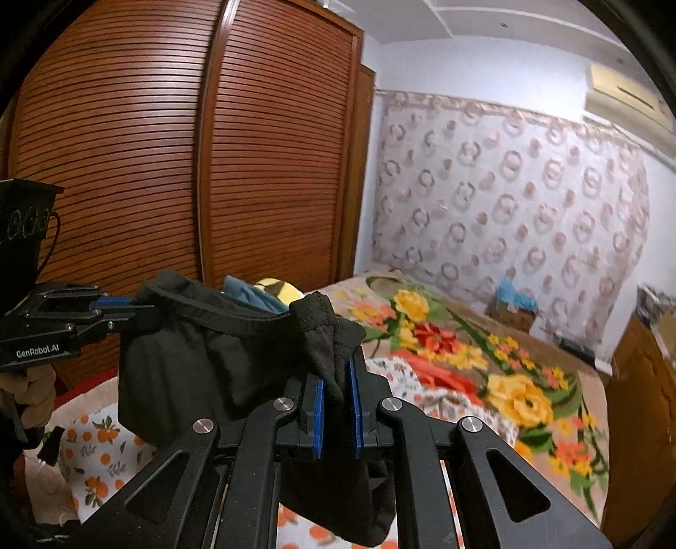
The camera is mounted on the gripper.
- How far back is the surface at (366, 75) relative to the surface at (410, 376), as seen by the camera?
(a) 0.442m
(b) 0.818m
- b
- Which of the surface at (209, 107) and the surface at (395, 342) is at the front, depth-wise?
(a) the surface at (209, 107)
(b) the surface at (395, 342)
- a
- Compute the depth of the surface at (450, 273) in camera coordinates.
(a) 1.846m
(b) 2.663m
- a
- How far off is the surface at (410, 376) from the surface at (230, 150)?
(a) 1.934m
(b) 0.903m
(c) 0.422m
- b
